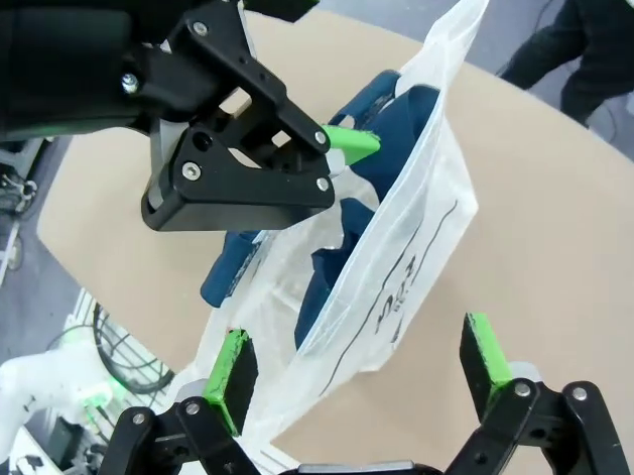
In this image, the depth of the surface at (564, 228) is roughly 0.395 m.
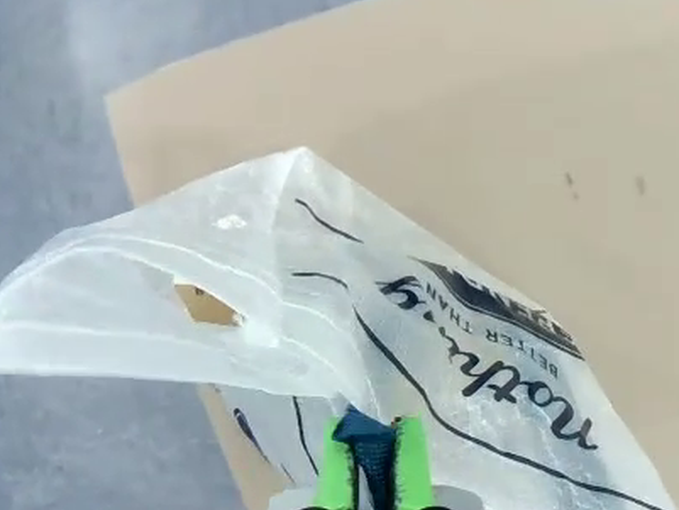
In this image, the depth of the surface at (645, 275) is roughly 0.438 m.
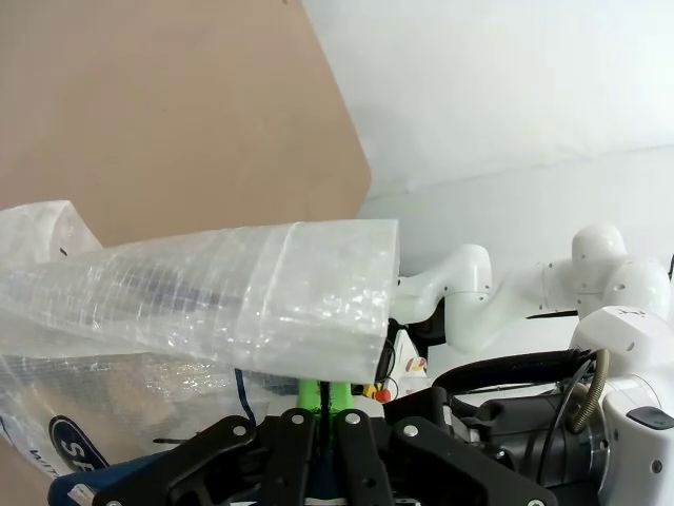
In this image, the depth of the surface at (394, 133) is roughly 1.025 m.
